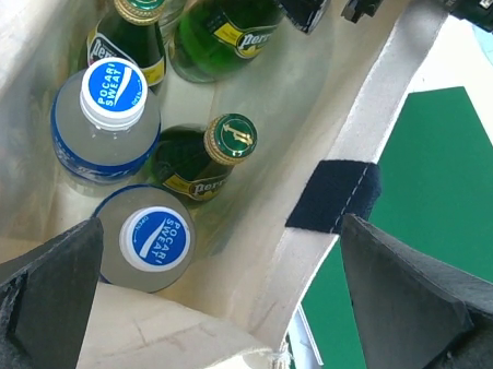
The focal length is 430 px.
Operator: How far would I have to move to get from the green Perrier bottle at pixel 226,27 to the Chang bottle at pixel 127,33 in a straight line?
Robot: 4.0 in
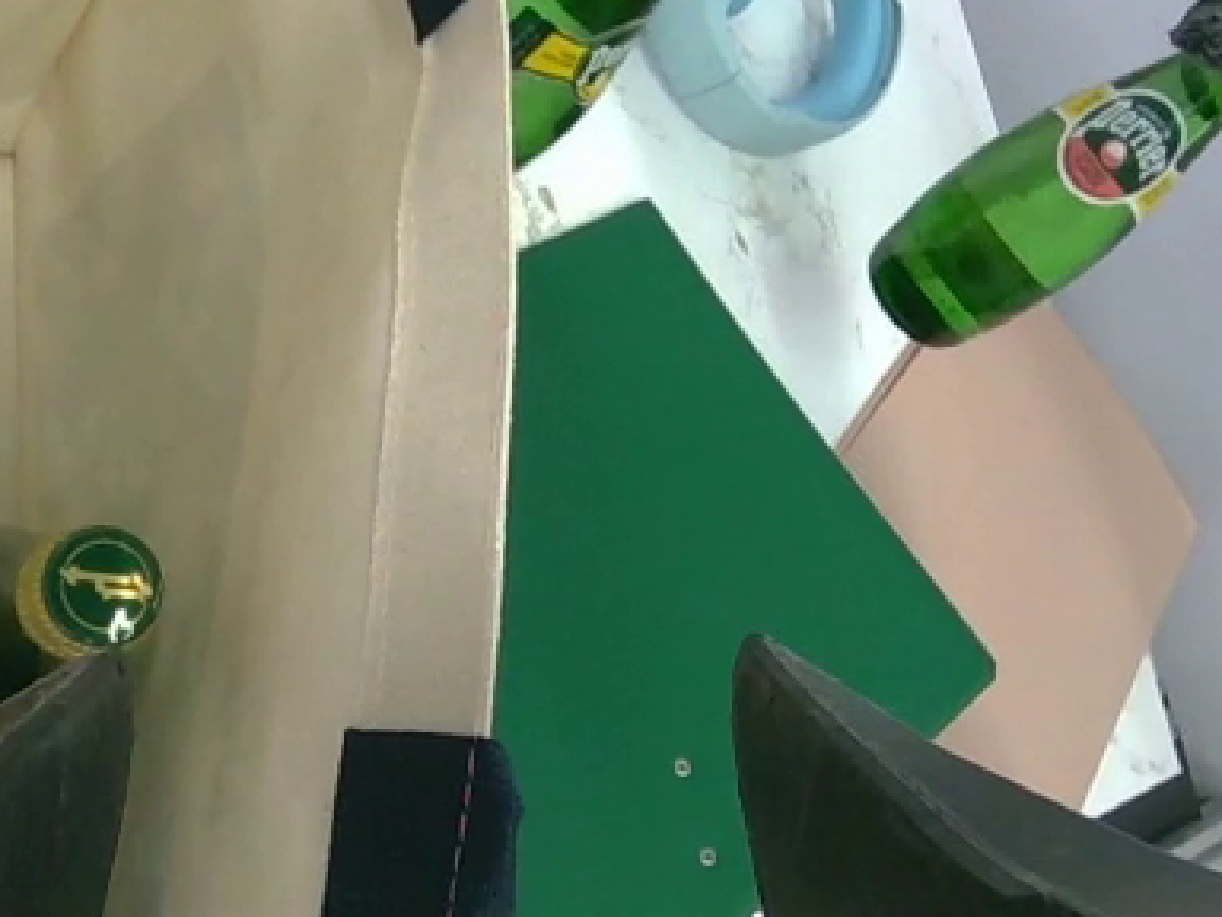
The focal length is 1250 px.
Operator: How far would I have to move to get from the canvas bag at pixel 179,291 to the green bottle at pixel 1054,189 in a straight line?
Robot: 13.5 in
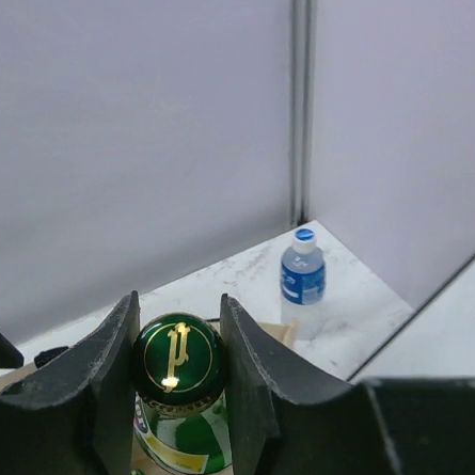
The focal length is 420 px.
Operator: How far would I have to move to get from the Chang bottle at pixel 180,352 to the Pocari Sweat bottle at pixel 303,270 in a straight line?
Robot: 19.2 in
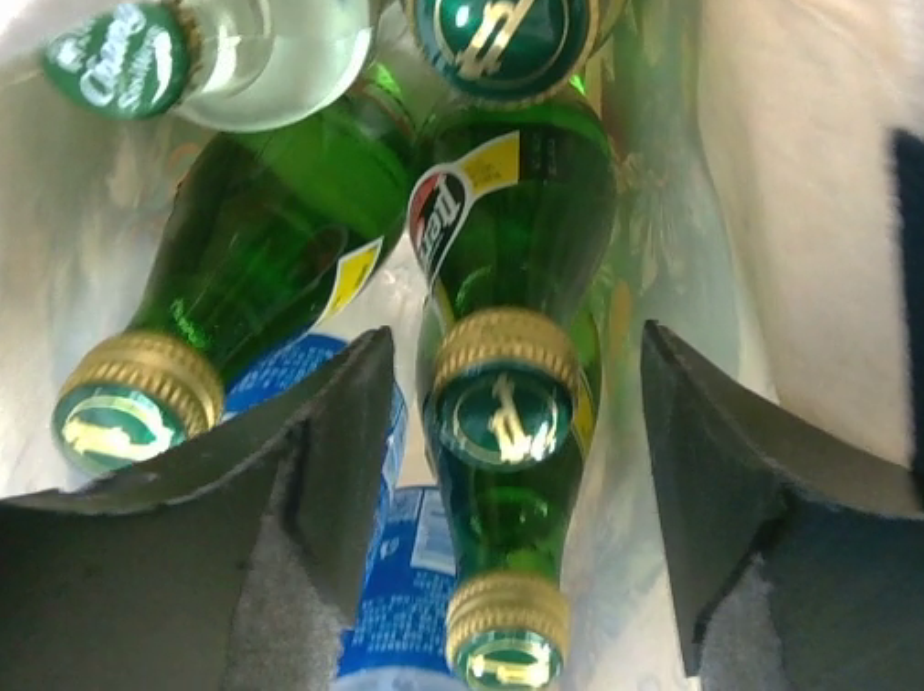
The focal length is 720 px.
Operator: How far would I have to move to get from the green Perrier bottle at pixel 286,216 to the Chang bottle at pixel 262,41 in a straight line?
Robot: 2.1 in
